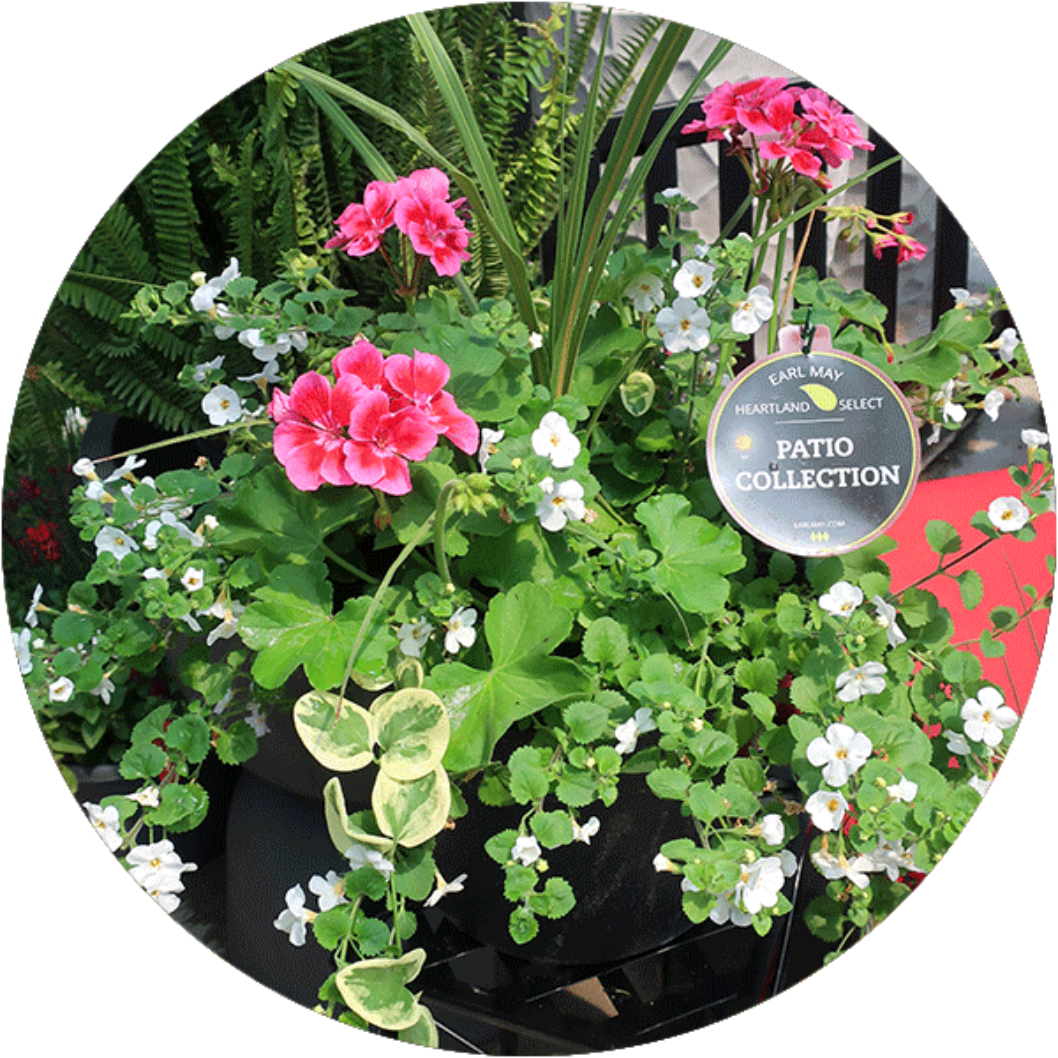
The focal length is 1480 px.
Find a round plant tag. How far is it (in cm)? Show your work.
Pixel: (813, 448)
Edges: (780, 332), (852, 549)
Apparent span = sqrt((852 - 780)^2 + (549 - 332)^2) = 229 px
Physical span: about 9.5 cm
Depth = focal length * physical span / apparent span = 1480 * 9.5 / 229 = 61.4 cm
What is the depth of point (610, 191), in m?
0.63
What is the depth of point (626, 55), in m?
0.74
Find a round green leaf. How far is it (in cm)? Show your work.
Pixel: (383, 990)
Edges: (339, 988), (415, 998)
Apparent span = sqrt((415 - 339)^2 + (998 - 988)^2) = 77 px
Physical span: about 2.9 cm
Depth = focal length * physical span / apparent span = 1480 * 2.9 / 77 = 55.7 cm
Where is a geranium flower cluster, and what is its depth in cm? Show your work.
Pixel: (367, 420)
Edges: (274, 441), (454, 401)
Apparent span = sqrt((454 - 274)^2 + (441 - 401)^2) = 184 px
Physical span: about 7.2 cm
Depth = focal length * physical span / apparent span = 1480 * 7.2 / 184 = 57.9 cm
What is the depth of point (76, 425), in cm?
75.2
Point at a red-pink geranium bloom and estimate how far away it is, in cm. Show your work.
Pixel: (314, 429)
Edges: (307, 491), (320, 374)
Apparent span = sqrt((320 - 307)^2 + (491 - 374)^2) = 118 px
Physical span: about 4.5 cm
Depth = focal length * physical span / apparent span = 1480 * 4.5 / 118 = 56.4 cm
